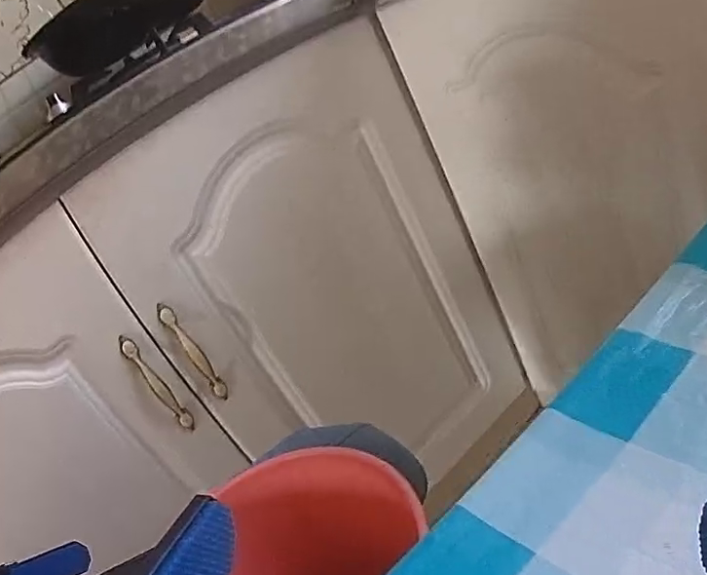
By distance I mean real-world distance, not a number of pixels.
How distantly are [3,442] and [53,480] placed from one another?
6.9 centimetres

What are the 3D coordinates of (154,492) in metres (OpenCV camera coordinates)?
(-0.234, 0.223, 0.629)

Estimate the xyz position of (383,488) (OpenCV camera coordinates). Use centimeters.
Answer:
(1.7, 13.0, 37.6)

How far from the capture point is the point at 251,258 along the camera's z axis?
2.158 ft

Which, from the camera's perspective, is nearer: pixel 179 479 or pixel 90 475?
pixel 90 475

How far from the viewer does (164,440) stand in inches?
24.76

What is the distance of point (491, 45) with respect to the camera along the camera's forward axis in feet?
1.86

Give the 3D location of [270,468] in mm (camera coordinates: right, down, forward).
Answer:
(-63, 128, 420)

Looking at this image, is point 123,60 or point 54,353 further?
point 123,60

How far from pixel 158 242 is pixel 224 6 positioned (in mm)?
639

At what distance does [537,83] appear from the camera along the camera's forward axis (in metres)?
0.55

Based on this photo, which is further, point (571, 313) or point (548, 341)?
point (548, 341)

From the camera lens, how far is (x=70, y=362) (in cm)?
56.2

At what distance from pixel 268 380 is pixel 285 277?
12.0 cm

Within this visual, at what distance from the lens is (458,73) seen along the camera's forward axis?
63.1 cm

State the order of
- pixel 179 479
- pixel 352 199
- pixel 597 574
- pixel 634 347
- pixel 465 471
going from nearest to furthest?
1. pixel 597 574
2. pixel 634 347
3. pixel 179 479
4. pixel 352 199
5. pixel 465 471

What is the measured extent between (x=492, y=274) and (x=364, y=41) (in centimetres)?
36.6

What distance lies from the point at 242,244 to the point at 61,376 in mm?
240

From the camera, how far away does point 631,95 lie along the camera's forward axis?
0.47m

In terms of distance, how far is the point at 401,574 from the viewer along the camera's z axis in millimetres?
204

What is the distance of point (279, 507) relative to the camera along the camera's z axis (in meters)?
0.43

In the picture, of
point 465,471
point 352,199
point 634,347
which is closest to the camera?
point 634,347

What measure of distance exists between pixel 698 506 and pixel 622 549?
0.100 ft
